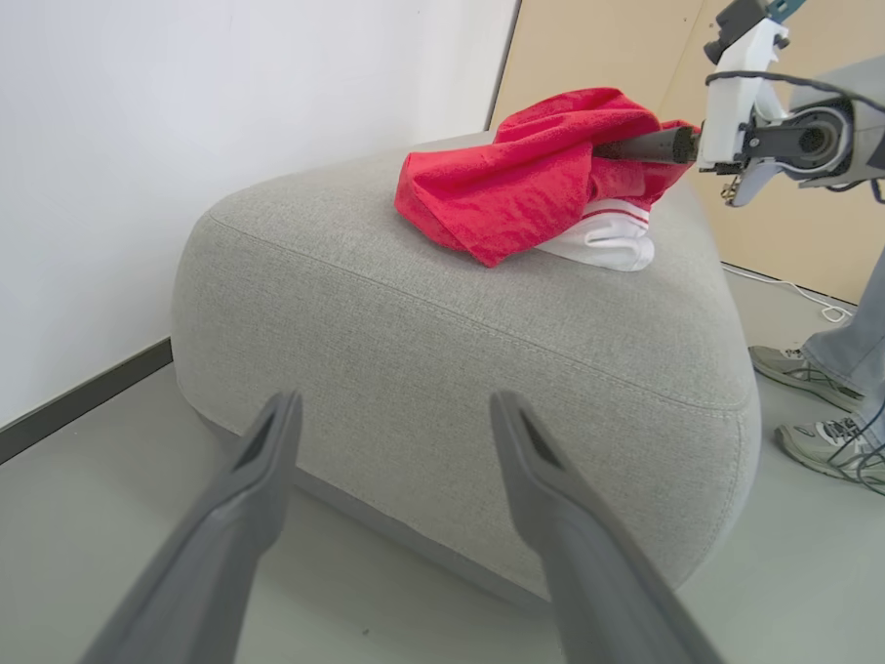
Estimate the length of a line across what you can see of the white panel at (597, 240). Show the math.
Physical size ≈ 5.5 cm
Endpoints: (592, 264), (607, 199)
Size in the image = √((607 − 592)² + (264 − 199)²) = 67 px
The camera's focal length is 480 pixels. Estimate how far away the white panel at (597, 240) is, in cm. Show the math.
Distance = focal length × physical size / size in the image = 480 × 5.5 / 67 = 39.4 cm
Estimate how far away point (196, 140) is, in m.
0.641
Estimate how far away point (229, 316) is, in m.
0.435
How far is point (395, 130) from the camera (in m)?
1.124
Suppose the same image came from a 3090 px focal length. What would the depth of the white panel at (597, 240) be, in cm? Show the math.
Distance = focal length × physical size / size in the image = 3090 × 5.5 / 67 = 253.7 cm
